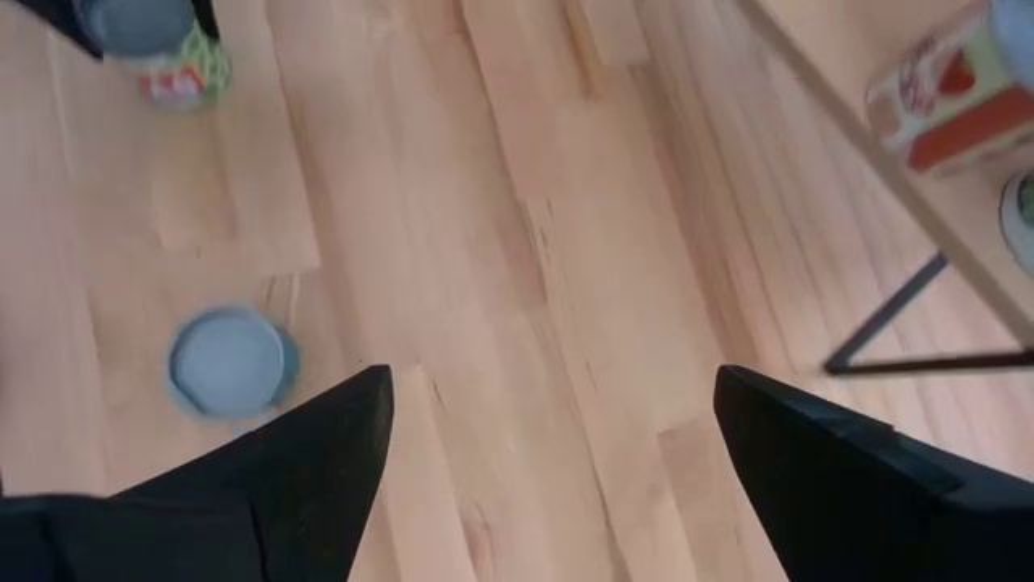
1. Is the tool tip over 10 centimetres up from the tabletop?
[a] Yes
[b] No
a
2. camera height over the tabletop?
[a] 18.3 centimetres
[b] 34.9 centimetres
b
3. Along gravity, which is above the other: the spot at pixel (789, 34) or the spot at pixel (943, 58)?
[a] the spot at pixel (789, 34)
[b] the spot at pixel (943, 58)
b
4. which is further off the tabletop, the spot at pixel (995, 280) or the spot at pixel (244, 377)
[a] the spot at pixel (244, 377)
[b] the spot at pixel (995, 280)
b
